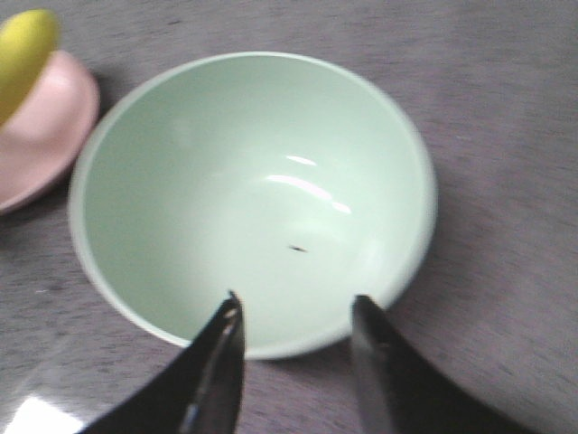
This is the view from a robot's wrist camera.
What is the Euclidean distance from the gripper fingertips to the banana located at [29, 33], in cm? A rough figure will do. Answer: 28 cm from the fingertips.
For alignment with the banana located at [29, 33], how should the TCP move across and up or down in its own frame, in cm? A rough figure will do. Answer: Go 17 cm left and 7 cm up.
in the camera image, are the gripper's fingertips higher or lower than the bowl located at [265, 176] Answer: In the camera image, the gripper's fingertips appear lower than the bowl located at [265, 176].
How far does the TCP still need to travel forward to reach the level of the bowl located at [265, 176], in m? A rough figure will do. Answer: 0.23 m forward.
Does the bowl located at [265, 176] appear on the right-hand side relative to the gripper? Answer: nope
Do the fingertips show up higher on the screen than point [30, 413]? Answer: Yep.
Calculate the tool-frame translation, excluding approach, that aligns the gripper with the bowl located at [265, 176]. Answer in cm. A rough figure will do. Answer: The gripper should go 2 cm left and 3 cm down.
